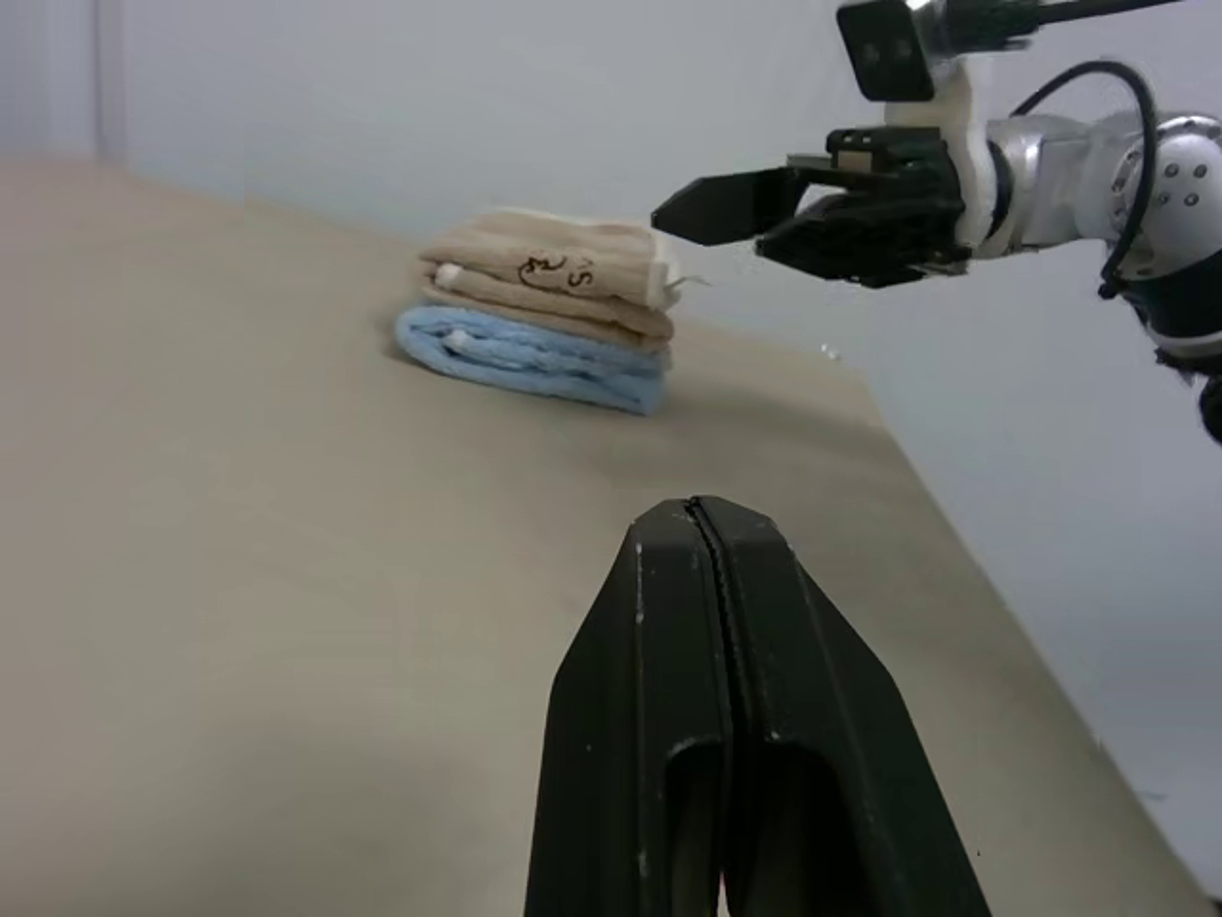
Q: Actual length of the blue cloth at column 482, row 348, please. Round it.
A: Approx. 6 inches.
Q: How far off is the towel at column 587, row 258 from whoever took this picture? Round it.
A: Approx. 16 inches.
Q: 0.8 inches of clearance, enough for the blue cloth at column 482, row 348? (yes/no)
A: No.
Q: Camera distance of the blue cloth at column 482, row 348? Round it.
A: Approx. 16 inches.
